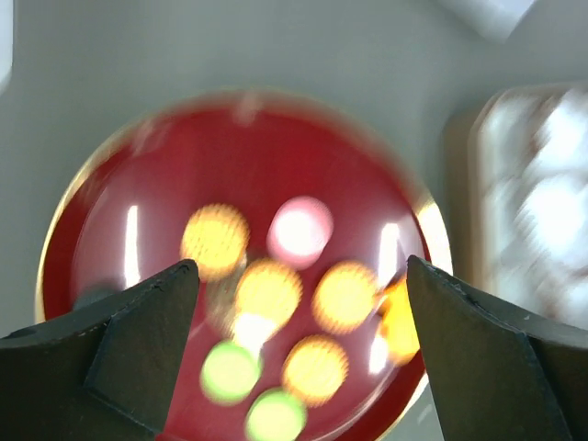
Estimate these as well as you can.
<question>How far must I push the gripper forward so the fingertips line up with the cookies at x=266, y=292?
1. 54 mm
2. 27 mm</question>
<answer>1. 54 mm</answer>
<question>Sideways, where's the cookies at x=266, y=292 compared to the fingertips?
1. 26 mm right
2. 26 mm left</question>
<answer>2. 26 mm left</answer>
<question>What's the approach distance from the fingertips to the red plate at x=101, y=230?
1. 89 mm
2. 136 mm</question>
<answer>1. 89 mm</answer>
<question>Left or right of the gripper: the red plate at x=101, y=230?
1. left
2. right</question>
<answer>1. left</answer>
